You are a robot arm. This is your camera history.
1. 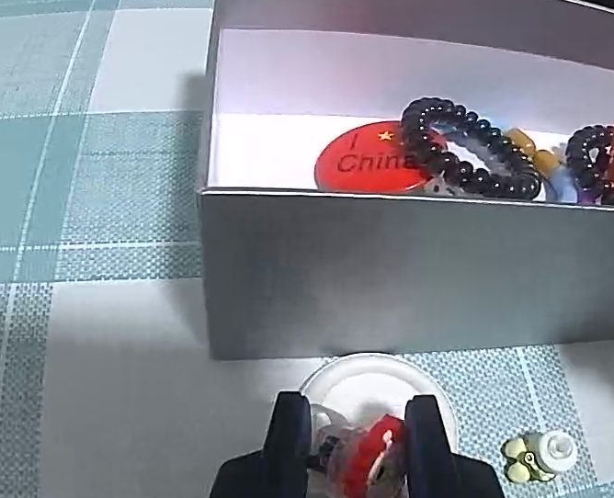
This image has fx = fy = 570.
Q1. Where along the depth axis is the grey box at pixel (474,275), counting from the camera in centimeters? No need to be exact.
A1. It's roughly 12 centimeters from the lens.

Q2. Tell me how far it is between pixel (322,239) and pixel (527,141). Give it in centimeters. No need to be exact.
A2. About 12 centimeters.

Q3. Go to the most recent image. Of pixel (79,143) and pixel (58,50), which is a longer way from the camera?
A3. It would be pixel (58,50).

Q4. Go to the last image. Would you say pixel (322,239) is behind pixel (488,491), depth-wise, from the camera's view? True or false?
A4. True

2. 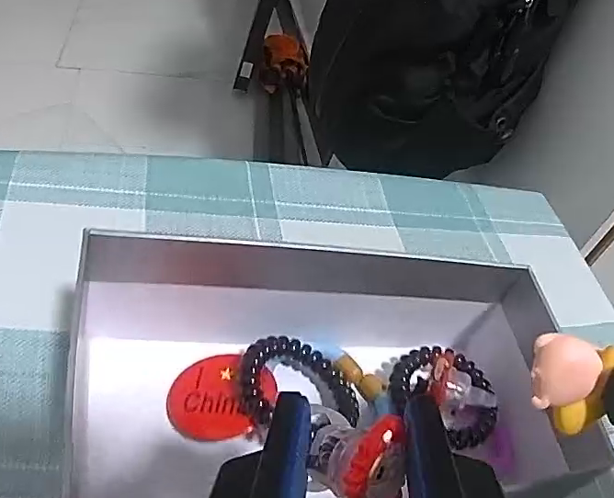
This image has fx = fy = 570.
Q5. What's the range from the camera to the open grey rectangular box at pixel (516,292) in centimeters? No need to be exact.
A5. The camera is 24 centimeters from the open grey rectangular box at pixel (516,292).

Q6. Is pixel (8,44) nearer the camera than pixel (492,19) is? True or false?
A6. False

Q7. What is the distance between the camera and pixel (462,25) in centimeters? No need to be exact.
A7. About 44 centimeters from the camera.

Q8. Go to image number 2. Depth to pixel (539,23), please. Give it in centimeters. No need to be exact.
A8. Pixel (539,23) sits about 43 centimeters away.

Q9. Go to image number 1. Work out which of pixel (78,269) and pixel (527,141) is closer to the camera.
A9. Pixel (78,269), by the look of it.

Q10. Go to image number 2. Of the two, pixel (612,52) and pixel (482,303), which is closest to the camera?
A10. The nearer one is pixel (482,303).

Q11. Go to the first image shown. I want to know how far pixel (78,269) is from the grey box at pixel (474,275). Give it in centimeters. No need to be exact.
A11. ~11 centimeters

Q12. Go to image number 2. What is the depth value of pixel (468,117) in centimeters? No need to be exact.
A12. Close to 48 centimeters.

